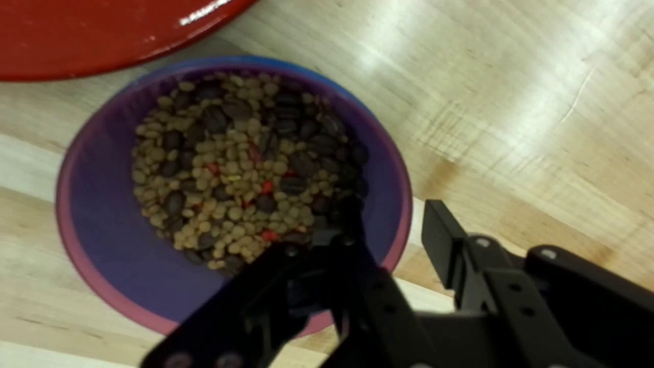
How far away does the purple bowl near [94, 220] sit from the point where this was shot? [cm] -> 14.6 centimeters.
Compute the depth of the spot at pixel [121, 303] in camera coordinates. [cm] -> 15.1 centimeters.
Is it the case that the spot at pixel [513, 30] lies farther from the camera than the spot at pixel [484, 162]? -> Nope.
